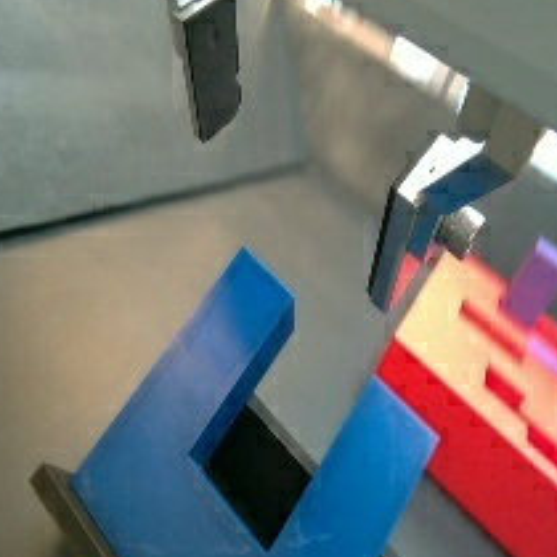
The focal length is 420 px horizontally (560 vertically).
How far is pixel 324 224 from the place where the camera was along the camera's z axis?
19.82 inches

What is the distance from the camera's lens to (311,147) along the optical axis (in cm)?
60.6

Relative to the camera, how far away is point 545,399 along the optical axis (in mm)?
340

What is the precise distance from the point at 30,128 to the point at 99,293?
0.336ft

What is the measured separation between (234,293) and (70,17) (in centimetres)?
25.8

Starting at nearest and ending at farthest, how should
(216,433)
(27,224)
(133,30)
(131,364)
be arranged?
1. (216,433)
2. (131,364)
3. (27,224)
4. (133,30)

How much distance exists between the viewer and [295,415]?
0.900 ft

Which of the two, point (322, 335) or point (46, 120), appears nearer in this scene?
point (46, 120)

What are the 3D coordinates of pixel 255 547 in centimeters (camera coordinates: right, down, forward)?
(-0.8, 7.1, 14.5)

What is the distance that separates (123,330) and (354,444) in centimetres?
16.4

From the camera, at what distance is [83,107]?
318mm

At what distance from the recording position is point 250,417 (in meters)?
0.192

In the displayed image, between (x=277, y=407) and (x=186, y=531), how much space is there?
12.9 cm

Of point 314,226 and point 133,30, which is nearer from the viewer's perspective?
point 133,30

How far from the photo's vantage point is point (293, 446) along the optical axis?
7.36 inches

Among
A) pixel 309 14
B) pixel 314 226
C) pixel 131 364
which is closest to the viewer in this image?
pixel 131 364

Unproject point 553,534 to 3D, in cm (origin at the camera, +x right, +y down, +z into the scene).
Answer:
(16.8, 11.7, 25.4)

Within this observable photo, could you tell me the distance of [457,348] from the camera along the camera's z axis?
309 millimetres

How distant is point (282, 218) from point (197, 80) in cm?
31.6

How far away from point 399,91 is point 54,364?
485 mm

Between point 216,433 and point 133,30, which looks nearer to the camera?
point 216,433

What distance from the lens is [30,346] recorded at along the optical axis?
0.728 ft

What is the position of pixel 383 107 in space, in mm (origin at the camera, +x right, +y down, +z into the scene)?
(141, -173, 559)
